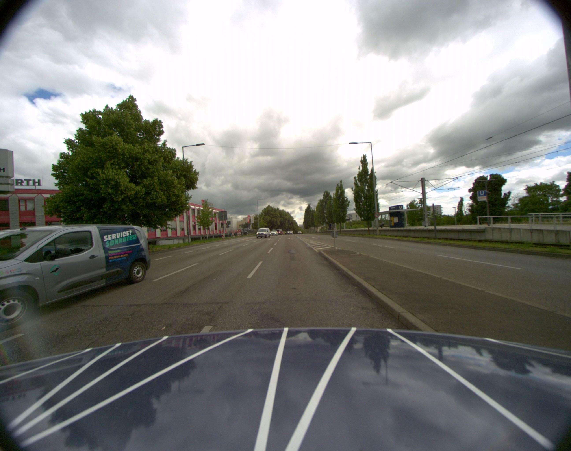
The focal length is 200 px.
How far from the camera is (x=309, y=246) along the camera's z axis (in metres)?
16.5

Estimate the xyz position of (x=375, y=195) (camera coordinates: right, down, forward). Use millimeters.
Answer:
(10401, -3731, 23362)

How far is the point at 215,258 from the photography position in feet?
37.8

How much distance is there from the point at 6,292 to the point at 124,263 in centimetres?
235

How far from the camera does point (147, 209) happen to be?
51.0ft

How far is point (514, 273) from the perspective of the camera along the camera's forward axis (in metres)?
6.18

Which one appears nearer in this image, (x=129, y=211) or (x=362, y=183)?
(x=129, y=211)

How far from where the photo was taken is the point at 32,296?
365cm

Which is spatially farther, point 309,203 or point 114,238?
point 309,203

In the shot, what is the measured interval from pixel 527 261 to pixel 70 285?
1427cm

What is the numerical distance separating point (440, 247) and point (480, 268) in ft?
21.1

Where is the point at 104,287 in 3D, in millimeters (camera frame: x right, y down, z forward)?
(-4569, 1485, 5032)

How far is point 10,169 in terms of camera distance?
15.5 m

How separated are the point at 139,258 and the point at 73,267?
1882 millimetres

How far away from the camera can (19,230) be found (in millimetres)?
24300

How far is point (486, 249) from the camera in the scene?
33.6 feet

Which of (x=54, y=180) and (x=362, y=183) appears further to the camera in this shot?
(x=362, y=183)

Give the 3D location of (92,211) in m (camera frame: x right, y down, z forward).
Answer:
(-12.93, -1.08, 13.33)

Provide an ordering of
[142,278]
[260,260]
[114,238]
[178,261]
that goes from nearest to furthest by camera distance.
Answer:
[114,238], [142,278], [260,260], [178,261]

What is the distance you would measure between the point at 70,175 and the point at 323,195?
42.1m

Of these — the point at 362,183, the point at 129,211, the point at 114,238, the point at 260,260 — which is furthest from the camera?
the point at 362,183

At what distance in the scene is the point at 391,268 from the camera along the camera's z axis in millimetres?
6950

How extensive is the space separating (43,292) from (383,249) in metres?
13.9
